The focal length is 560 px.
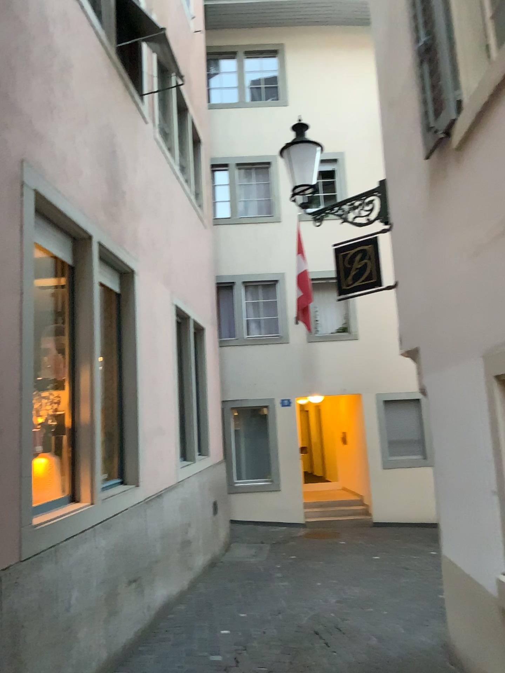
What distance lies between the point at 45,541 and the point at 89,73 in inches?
143

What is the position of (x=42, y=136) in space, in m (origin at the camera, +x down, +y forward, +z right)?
(-1.24, 3.62, -1.35)

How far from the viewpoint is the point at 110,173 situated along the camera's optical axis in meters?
4.91

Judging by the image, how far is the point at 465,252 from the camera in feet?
10.7

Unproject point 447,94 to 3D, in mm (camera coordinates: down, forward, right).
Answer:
(-1355, 3234, 1130)

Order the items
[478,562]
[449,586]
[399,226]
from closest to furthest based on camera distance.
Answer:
[478,562]
[449,586]
[399,226]

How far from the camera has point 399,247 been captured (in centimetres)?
475

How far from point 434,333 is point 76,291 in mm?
2681

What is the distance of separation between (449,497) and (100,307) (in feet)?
9.88

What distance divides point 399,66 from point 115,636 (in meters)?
4.89

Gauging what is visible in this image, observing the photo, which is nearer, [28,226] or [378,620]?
[28,226]

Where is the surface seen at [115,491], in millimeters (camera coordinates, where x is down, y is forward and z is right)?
(1327, 4574, -1108)

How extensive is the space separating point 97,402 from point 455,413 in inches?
102

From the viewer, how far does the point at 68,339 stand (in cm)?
428

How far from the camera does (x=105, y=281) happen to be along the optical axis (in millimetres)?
4738

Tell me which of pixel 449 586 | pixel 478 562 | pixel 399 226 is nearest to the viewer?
pixel 478 562

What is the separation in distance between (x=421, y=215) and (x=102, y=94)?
2954mm

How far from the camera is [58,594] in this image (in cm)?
334

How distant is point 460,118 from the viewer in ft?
10.1

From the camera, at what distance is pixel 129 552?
450 centimetres

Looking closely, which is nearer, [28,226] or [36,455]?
[28,226]

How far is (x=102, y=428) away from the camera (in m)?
4.52

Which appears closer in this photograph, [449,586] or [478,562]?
[478,562]
